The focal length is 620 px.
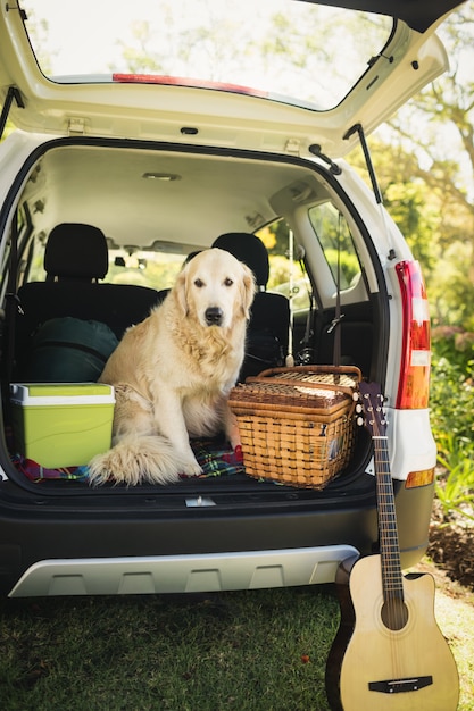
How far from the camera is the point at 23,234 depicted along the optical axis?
443 cm

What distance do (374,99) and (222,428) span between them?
179 cm

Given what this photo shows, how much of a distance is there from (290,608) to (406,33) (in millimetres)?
2338

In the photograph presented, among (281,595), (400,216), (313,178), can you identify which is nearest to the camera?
(281,595)

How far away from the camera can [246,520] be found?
7.06 ft

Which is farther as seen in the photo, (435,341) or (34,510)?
(435,341)

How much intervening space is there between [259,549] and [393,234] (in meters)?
1.40

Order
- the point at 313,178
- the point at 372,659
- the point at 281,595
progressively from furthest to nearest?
the point at 313,178
the point at 281,595
the point at 372,659

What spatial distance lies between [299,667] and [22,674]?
996mm

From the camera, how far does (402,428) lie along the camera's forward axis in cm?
240

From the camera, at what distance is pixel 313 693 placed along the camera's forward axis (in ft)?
7.11

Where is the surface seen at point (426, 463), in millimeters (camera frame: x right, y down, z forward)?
(736, 421, 2424)

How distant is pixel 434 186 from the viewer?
11609mm

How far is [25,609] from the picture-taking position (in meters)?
2.64

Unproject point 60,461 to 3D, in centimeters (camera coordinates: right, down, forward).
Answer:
(-72, 43, 255)

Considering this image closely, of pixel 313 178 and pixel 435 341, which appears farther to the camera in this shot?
pixel 435 341

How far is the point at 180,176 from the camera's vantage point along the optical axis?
4.04 metres

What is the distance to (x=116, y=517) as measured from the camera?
2.08 m

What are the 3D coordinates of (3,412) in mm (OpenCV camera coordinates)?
(-976, 240, 2617)

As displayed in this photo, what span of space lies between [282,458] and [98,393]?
81cm

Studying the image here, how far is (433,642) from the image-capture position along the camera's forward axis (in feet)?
6.77

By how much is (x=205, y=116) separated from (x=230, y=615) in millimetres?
2096

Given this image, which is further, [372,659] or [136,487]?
[136,487]
